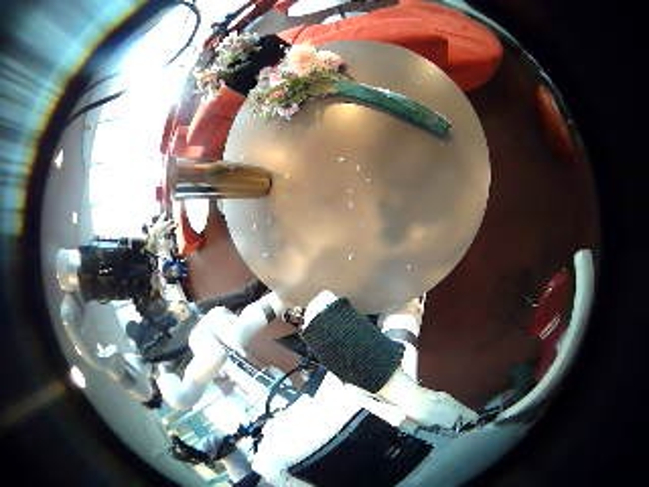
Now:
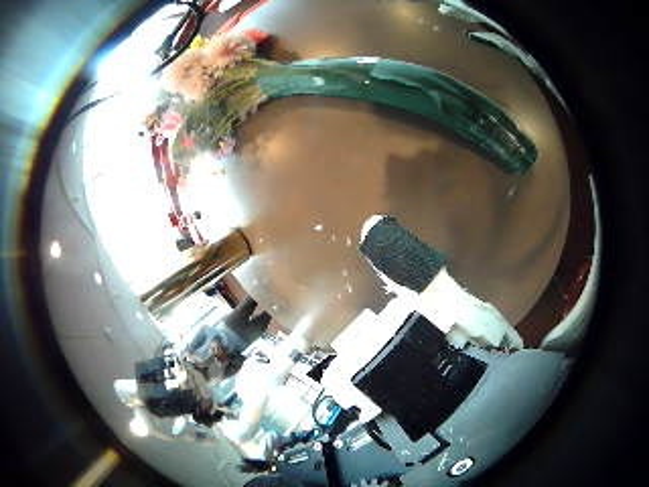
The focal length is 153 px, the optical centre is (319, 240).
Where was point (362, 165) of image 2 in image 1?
[372, 130]
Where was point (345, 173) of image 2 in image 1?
[363, 133]
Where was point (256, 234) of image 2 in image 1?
[284, 171]
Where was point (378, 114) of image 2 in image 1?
[383, 112]
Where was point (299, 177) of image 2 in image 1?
[337, 133]
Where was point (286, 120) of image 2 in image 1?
[339, 106]
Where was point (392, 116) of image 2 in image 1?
[388, 114]
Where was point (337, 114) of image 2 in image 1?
[366, 109]
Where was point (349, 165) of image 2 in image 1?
[366, 130]
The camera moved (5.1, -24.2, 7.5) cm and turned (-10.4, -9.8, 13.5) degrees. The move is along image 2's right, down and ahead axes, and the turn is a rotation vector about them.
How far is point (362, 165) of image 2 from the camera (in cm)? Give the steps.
Match in image 1: (372, 130)
Lens distortion: too large to triangulate
Estimated depth ≈ 14.3 cm
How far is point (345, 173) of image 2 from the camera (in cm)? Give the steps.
Match in image 1: (363, 133)
Lens distortion: too large to triangulate
Estimated depth ≈ 15.6 cm
